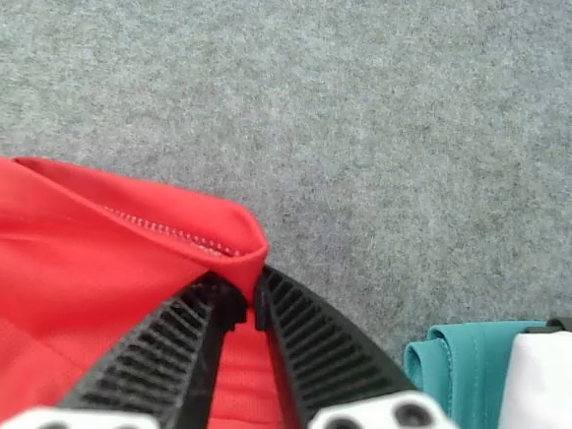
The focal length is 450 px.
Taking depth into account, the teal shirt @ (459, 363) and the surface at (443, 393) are 12 millimeters apart.
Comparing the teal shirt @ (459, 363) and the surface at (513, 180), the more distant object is the surface at (513, 180).
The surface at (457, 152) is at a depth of 199 millimeters.
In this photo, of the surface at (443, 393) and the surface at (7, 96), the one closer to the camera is the surface at (443, 393).
